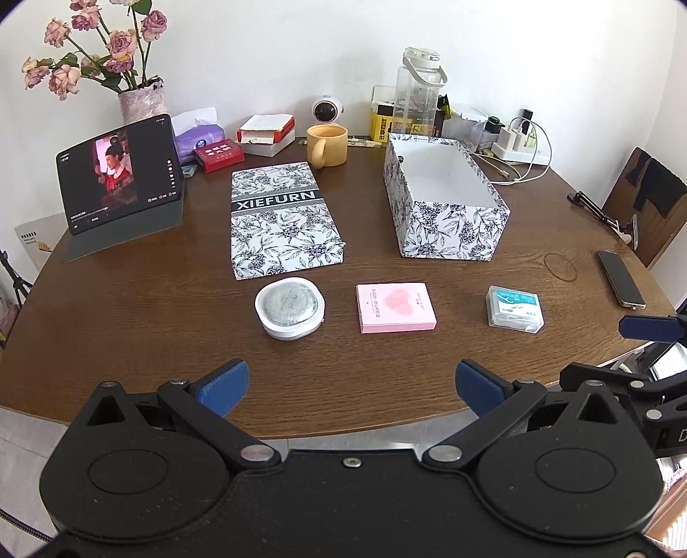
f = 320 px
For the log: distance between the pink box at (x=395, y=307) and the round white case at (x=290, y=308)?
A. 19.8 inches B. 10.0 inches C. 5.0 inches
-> C
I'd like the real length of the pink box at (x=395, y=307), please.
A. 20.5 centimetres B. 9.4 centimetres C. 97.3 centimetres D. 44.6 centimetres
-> B
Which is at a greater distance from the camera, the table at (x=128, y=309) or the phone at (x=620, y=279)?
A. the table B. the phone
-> B
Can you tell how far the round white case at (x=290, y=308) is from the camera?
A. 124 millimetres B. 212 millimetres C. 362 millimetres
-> C
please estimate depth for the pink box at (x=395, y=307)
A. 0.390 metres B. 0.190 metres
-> A
